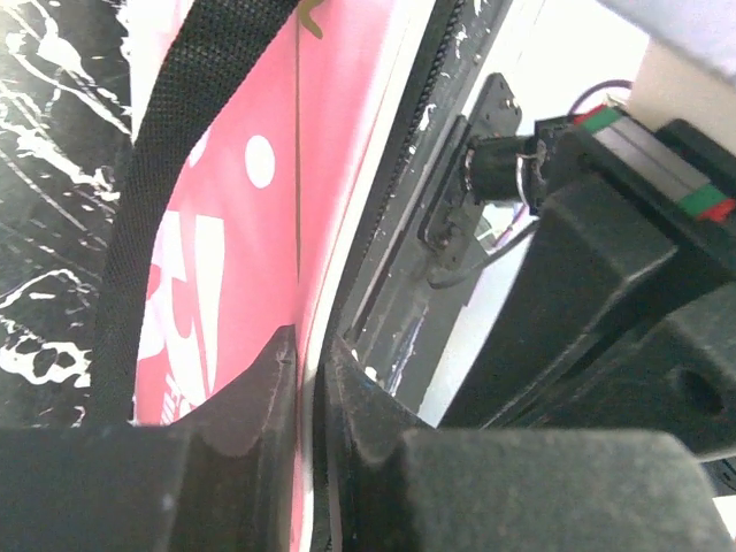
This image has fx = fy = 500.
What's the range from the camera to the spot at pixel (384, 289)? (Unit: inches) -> Roughly 17.5 in.
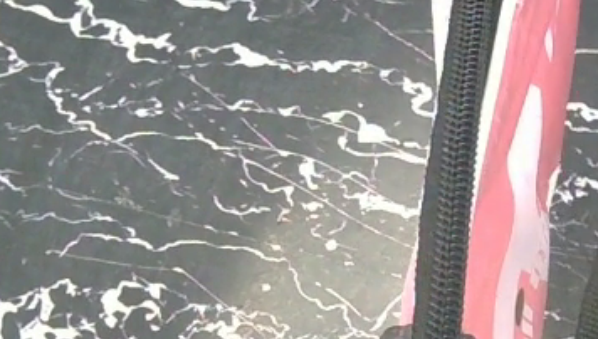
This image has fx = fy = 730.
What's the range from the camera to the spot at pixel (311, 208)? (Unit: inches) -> Roughly 18.9 in.
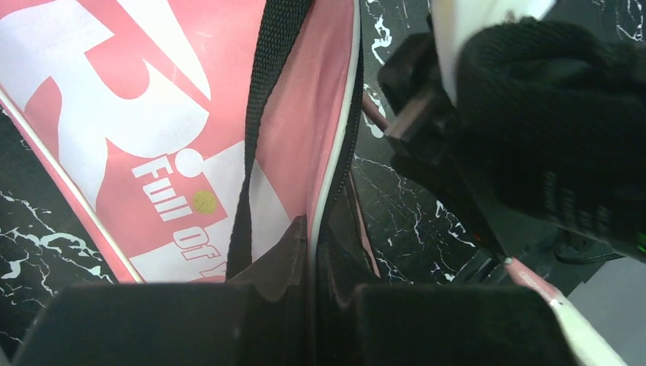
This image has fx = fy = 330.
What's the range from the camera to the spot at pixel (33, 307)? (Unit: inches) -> Roughly 9.4 in.
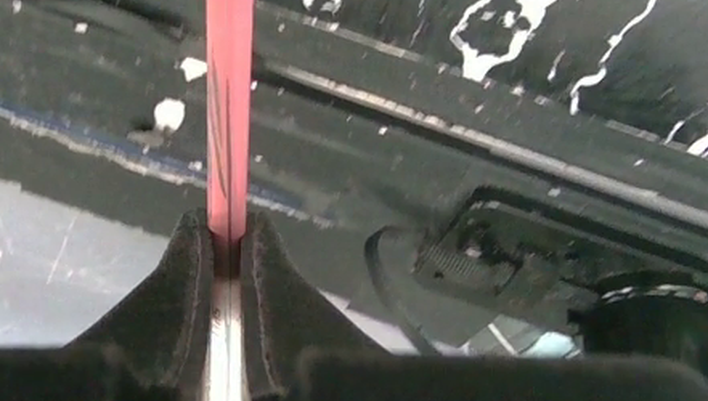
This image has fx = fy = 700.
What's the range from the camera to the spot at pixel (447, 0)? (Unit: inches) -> Roughly 9.0 in.
